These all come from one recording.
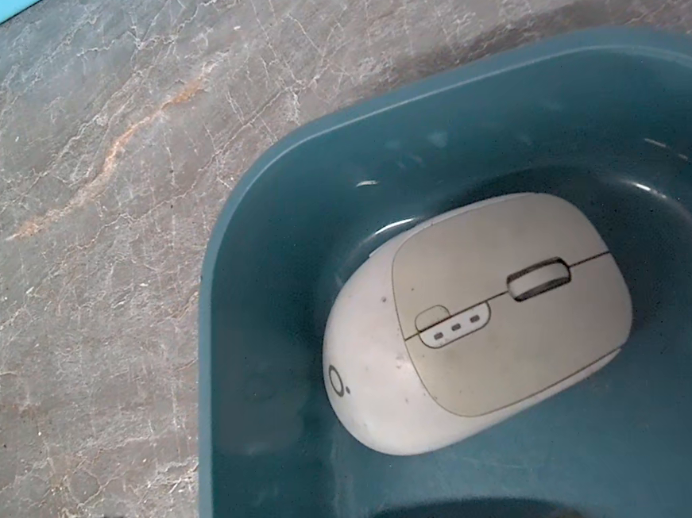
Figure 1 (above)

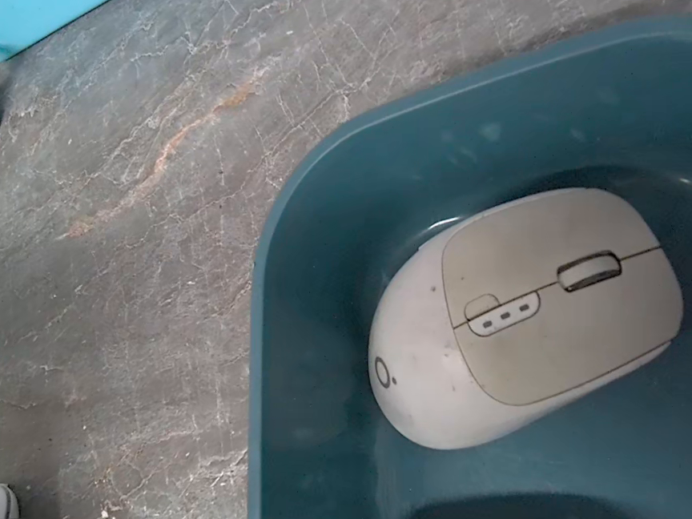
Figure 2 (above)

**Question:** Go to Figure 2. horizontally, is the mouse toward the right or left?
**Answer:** right

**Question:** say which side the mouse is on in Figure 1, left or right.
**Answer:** right

